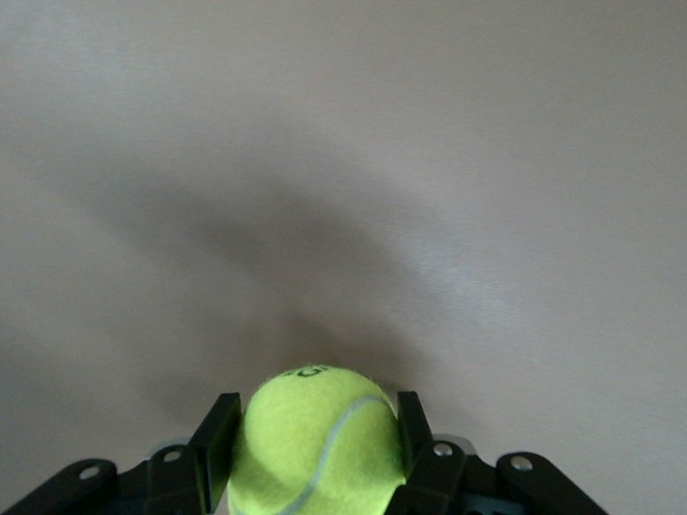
Need to know the nearer one: point (457, 362) or point (235, 470). Tell me briefly.
Point (235, 470) is the nearer one.
What distance is point (480, 42) from the camera at? Tell me briefly.
6.6 in, roughly.
What distance separates point (672, 305) from the camera? Tell me briefly.
Somewhere near 6.8 in.
Tell me the distance between the camera and point (410, 252). Tell me briefly.
Roughly 6.8 in.
How far apart, point to point, are point (672, 305) and point (480, 42)? Tell me briefly.
It comes to 5.3 in.
